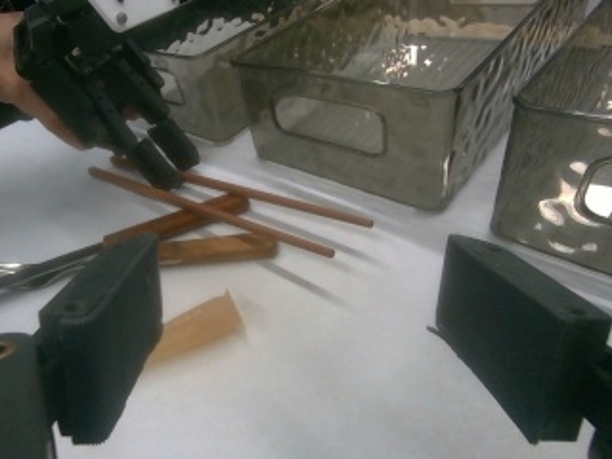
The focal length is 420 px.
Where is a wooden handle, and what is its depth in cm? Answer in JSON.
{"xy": [209, 320], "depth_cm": 20.7}
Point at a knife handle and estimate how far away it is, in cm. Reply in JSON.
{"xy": [176, 224], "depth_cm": 27.0}
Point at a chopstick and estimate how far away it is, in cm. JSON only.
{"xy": [119, 180], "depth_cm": 33.2}
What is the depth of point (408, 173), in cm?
23.2
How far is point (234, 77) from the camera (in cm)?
33.0
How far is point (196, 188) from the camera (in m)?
0.313
